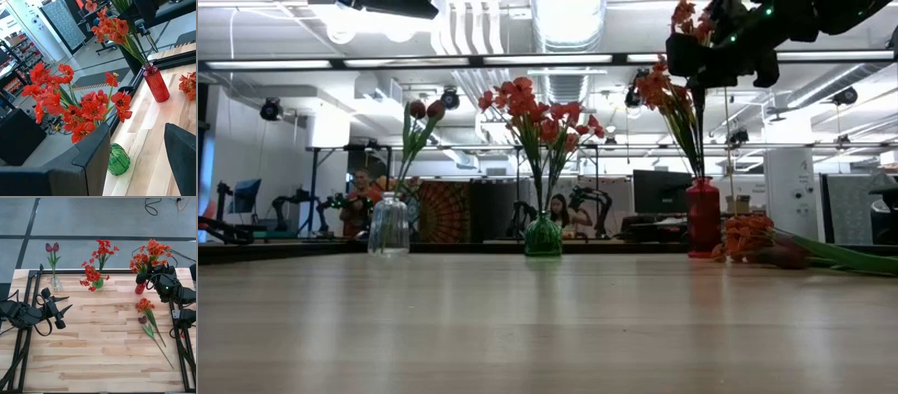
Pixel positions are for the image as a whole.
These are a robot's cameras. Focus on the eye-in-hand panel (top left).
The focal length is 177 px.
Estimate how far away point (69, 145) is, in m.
2.205
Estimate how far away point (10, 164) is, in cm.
228.9
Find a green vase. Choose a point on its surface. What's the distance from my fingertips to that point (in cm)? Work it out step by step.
Where the fingertips would meet: pixel (138, 130), depth ~ 11.0 cm
Green vase: pixel (119, 159), depth ~ 44.2 cm
Ahead = object depth - fingertip depth = 44.2 - 11.0 = 33.2 cm
Right of the fingertips ~ -1.5 cm
Down from the fingertips ~ 13.2 cm
Straight-line distance = sqrt(ahead**2 + right**2 + down**2) = sqrt(33.2**2 + (-1.5)**2 + 13.2**2) = 35.8 cm
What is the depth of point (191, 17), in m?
3.440
